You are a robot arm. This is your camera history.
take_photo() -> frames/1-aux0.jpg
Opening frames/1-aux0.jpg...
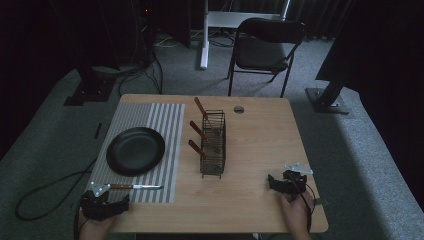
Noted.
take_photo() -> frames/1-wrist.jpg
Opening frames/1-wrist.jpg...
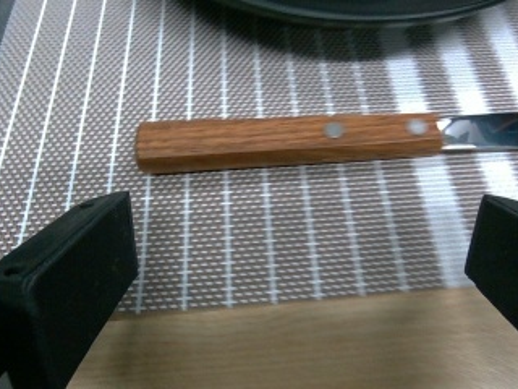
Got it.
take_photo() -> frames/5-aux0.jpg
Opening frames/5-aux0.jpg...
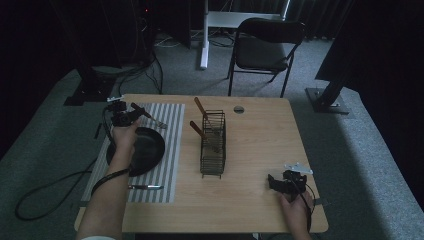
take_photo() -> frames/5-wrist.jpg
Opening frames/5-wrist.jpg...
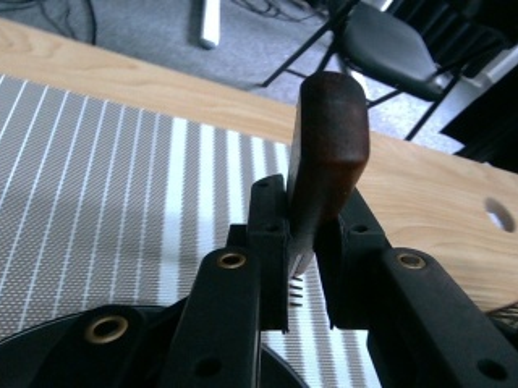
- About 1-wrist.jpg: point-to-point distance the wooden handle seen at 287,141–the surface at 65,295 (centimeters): 7.2
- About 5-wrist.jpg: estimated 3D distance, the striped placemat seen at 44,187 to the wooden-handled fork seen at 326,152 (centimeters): 19.8
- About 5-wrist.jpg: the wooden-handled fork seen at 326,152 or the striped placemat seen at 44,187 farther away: striped placemat
